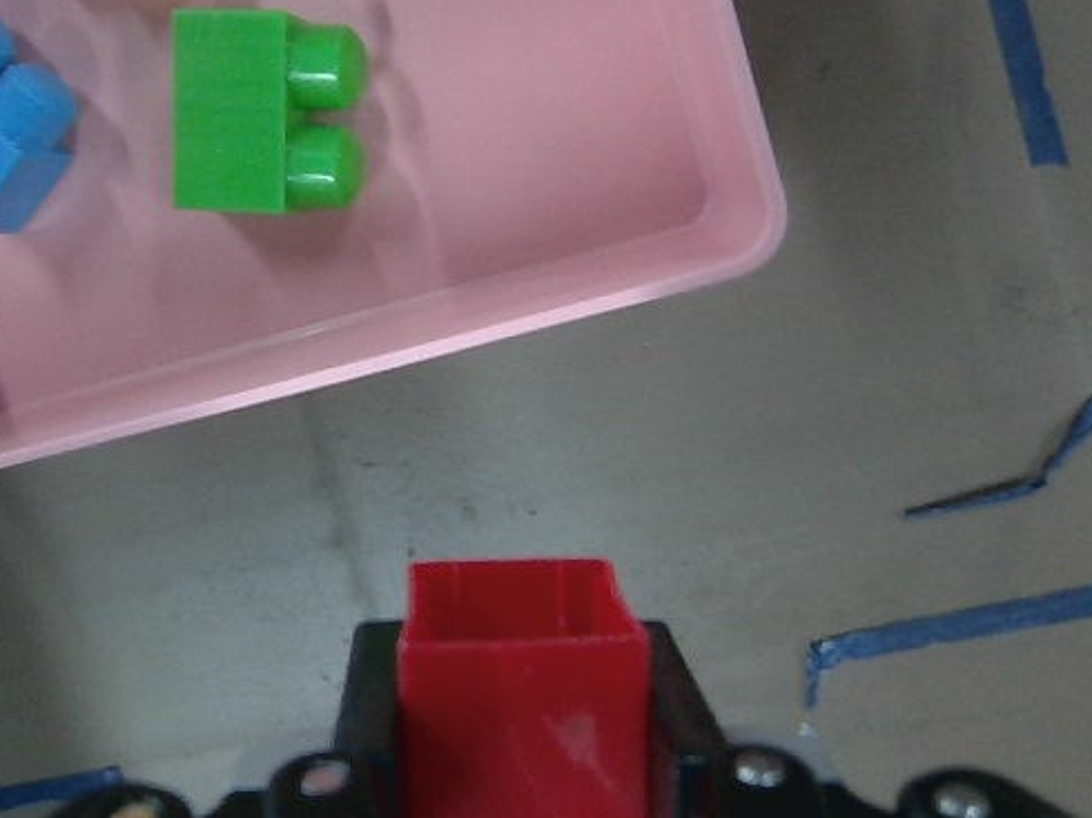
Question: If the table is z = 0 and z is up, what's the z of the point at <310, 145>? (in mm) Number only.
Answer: 32

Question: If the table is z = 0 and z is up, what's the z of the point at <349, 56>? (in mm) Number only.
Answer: 25

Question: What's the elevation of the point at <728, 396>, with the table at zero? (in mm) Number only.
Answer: 0

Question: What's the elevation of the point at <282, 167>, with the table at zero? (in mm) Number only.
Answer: 35

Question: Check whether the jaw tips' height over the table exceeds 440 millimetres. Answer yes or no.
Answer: No.

